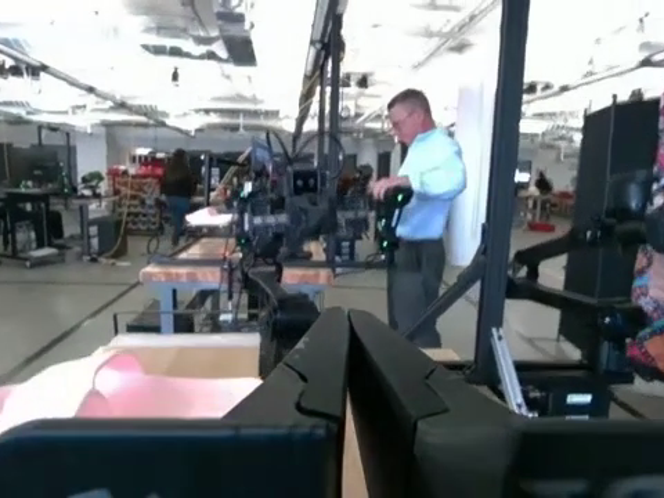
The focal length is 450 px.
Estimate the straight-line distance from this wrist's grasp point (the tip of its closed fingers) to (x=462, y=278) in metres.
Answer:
0.729

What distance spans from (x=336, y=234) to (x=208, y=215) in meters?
1.725

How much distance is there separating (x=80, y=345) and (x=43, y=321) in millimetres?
712

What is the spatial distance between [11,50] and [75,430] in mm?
5871

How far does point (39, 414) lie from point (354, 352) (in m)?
0.296

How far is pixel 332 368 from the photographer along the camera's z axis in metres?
0.073

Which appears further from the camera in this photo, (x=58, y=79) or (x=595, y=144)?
(x=58, y=79)

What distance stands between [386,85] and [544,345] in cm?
338.8

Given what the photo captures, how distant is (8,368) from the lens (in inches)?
104.24

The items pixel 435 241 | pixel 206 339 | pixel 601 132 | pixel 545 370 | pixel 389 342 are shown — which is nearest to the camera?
pixel 389 342

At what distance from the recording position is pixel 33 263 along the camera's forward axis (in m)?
5.074

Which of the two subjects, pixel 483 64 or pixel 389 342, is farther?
pixel 483 64

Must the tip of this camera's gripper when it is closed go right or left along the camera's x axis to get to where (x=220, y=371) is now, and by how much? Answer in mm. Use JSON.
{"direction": "left", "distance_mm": 130}

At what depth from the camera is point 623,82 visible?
15.622 ft

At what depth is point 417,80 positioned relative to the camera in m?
5.267

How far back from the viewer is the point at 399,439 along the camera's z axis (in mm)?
68

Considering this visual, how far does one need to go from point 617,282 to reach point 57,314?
13.398 ft

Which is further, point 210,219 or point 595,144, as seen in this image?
point 595,144

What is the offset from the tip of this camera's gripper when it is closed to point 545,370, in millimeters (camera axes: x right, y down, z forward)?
(394, 207, 740)

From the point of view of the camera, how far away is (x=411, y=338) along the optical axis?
830 mm

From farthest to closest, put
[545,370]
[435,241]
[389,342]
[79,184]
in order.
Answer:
[79,184], [435,241], [545,370], [389,342]

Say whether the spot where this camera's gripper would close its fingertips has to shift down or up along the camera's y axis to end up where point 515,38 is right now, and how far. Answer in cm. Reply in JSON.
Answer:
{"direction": "up", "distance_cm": 35.5}

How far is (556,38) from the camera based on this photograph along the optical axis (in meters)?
4.384

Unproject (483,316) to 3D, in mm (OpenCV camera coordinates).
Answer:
(270, 120, 810)

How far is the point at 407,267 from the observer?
199.6cm

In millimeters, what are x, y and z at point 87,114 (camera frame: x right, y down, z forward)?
(-2988, -1650, 5333)

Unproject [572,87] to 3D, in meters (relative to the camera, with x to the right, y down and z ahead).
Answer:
(2.503, -1.684, 4.769)
